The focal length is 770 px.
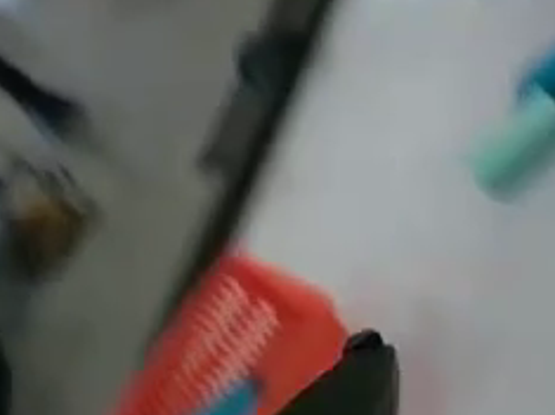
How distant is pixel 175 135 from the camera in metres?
2.720

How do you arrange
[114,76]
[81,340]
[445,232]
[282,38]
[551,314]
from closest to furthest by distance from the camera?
[551,314]
[445,232]
[282,38]
[81,340]
[114,76]

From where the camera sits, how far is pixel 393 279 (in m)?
0.449

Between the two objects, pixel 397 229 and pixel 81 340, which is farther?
pixel 81 340

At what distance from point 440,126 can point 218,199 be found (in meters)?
0.200

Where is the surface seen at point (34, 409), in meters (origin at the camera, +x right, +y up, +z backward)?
(-0.681, -0.582, -2.326)

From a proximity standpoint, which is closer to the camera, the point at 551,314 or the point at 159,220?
the point at 551,314

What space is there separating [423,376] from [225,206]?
0.265 metres

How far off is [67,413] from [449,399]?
1.976 m

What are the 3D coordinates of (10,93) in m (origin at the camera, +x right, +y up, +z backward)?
(-1.112, 0.486, -3.537)

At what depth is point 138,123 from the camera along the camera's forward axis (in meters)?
3.011

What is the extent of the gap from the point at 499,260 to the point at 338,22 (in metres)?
0.351

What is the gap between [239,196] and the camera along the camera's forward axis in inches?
24.35

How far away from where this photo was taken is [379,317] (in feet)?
1.440

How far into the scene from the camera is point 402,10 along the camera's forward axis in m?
0.622

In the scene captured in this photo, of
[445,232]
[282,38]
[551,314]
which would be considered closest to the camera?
[551,314]

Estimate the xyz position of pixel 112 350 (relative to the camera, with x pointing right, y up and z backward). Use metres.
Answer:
(-0.440, -0.395, -2.202)

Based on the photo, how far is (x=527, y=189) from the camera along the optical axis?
0.413 meters

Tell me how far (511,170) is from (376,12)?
27.4cm

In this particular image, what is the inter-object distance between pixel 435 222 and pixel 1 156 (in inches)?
130.12

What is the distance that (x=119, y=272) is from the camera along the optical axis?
2442 mm

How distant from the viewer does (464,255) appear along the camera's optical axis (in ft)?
1.372
